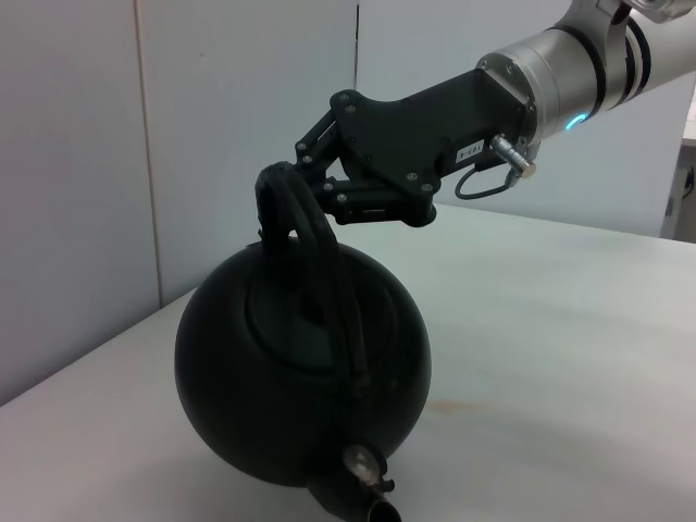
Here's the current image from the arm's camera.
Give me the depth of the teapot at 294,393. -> about 28.8 centimeters
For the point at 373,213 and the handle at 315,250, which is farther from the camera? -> the point at 373,213
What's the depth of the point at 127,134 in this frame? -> about 51.2 centimeters
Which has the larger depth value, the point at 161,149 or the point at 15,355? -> the point at 161,149
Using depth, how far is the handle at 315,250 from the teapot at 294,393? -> about 6.5 centimeters
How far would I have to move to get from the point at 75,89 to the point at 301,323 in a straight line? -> about 26.7 centimeters
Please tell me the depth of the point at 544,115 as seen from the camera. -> about 33.0 centimeters
